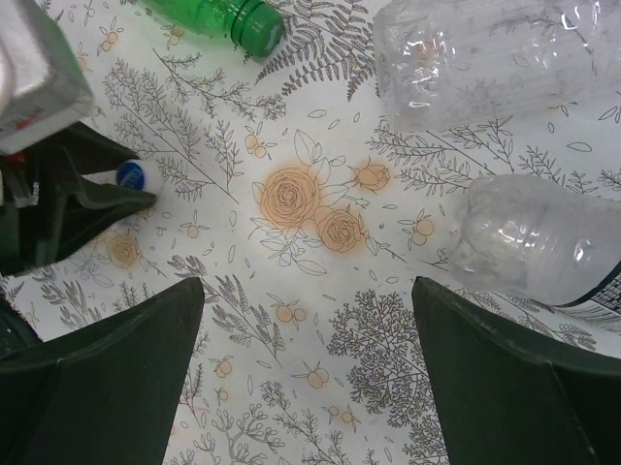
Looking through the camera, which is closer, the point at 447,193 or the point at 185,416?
the point at 447,193

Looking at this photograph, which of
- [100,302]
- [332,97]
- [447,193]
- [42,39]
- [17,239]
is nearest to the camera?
[42,39]

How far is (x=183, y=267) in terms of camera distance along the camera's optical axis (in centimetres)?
27.7

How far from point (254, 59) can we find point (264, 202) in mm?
99

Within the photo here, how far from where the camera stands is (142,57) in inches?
11.32

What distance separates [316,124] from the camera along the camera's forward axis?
9.76 inches

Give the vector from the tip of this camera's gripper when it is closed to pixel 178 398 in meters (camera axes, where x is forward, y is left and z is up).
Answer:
(-0.026, 0.042, -0.034)

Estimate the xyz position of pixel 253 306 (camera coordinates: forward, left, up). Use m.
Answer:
(0.261, 0.039, -0.048)

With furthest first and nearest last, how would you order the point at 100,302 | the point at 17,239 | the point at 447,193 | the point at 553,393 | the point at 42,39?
the point at 100,302 > the point at 447,193 > the point at 17,239 > the point at 42,39 > the point at 553,393

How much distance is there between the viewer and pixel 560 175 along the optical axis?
208 millimetres

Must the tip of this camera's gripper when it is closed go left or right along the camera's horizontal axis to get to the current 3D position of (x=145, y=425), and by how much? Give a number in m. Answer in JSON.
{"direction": "left", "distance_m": 0.042}

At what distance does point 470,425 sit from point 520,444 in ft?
0.077

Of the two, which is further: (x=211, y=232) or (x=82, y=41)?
(x=82, y=41)

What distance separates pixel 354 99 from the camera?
241mm

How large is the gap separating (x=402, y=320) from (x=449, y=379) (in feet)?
0.408

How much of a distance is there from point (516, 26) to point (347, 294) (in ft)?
0.602

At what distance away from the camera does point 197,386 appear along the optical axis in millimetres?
274

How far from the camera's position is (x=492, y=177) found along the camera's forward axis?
179 mm

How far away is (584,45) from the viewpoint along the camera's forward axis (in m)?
0.202

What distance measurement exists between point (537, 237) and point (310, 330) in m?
0.145

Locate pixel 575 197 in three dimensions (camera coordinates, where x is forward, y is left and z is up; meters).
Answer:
(0.167, -0.118, 0.018)

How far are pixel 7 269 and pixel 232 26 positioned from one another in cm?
19.0

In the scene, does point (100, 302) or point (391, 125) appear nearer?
point (391, 125)

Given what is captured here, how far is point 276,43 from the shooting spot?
251 mm

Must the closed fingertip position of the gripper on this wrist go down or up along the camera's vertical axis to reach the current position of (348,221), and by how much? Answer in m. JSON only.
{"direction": "up", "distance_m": 0.029}

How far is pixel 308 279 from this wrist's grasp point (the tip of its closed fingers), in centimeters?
10.1

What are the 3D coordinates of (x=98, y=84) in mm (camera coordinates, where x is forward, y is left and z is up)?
(300, 169, 121)
